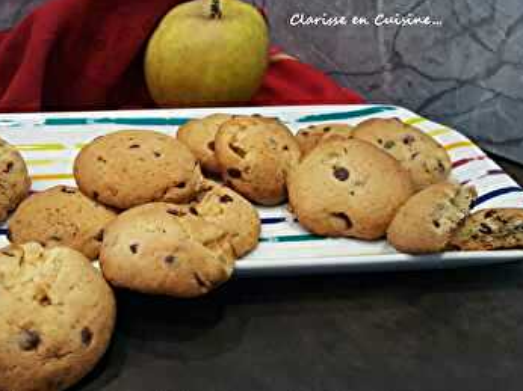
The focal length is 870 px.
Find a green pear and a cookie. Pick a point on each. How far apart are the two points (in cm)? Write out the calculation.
Green pear: at (207, 53), depth ≈ 57.3 cm
Cookie: at (165, 251), depth ≈ 37.0 cm
Gap across the image ≈ 11.6 cm
Depth gap = 57.3 − 37.0 = 20.3 cm
Distance = √(gap across the image² + depth gap²) = √(11.6² + 20.3²) = 23.4 cm
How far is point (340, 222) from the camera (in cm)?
41.8
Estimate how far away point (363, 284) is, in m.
0.413
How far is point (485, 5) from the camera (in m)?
0.549
